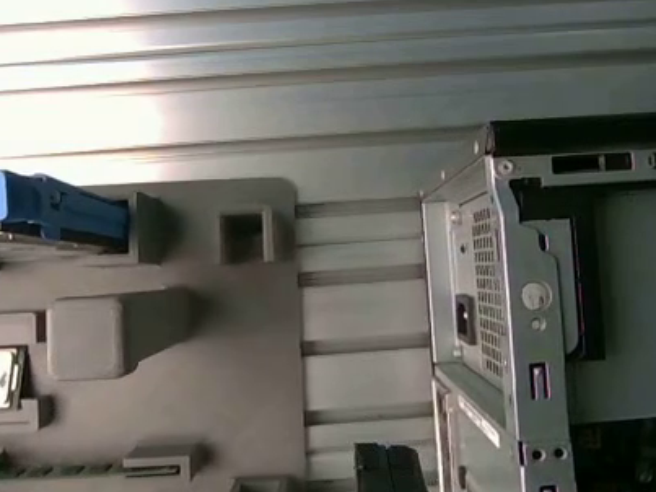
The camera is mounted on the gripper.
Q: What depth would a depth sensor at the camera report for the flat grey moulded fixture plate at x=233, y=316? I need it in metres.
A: 0.370 m
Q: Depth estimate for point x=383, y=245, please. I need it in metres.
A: 0.376 m
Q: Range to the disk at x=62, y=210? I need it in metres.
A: 0.256 m
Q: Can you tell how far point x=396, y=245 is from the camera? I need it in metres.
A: 0.376 m
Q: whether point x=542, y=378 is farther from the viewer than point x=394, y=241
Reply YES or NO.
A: NO
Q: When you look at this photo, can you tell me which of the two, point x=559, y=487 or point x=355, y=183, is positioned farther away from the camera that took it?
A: point x=355, y=183
